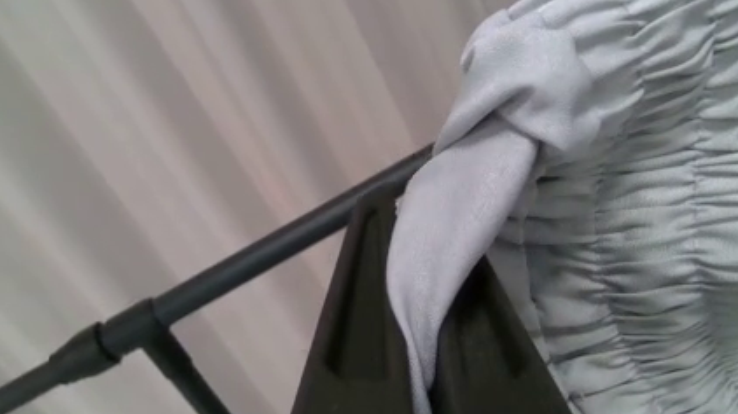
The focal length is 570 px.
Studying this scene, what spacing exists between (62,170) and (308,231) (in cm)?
77.7

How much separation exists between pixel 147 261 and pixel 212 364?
26.0 cm

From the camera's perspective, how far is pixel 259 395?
1.228 metres

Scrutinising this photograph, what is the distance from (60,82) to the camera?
37.02 inches

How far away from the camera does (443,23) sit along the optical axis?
1035mm

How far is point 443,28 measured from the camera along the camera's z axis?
1038 mm

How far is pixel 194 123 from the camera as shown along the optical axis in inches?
39.94

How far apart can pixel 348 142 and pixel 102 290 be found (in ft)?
1.829

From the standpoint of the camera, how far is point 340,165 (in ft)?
3.588

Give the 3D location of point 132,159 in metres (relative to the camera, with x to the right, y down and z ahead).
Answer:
(-0.427, -0.084, 1.010)

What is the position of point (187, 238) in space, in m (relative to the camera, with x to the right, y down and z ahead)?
(-0.348, 0.062, 1.081)

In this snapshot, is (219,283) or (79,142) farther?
(79,142)

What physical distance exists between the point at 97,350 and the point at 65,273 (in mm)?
754

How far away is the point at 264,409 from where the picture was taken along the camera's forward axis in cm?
124.4

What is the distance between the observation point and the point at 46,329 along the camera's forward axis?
3.523ft

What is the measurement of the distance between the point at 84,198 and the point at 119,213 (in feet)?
0.217

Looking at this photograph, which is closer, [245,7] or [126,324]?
[126,324]

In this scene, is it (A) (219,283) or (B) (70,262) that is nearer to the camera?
(A) (219,283)

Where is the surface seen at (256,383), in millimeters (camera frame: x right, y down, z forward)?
(-245, 387, 1217)

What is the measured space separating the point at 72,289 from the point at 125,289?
95 millimetres

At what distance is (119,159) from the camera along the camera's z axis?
1005mm
